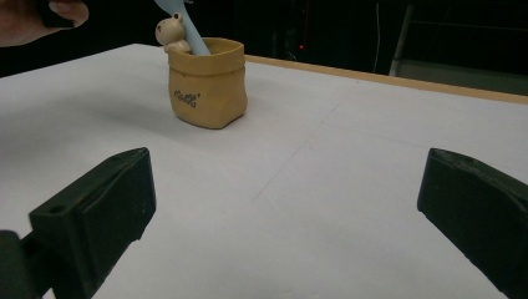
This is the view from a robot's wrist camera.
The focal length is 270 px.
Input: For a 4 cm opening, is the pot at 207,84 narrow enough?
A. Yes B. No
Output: B
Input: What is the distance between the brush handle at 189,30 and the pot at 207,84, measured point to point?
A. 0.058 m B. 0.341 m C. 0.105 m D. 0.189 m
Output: A
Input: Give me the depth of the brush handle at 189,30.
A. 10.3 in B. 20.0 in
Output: A
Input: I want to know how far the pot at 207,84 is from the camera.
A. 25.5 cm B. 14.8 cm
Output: A
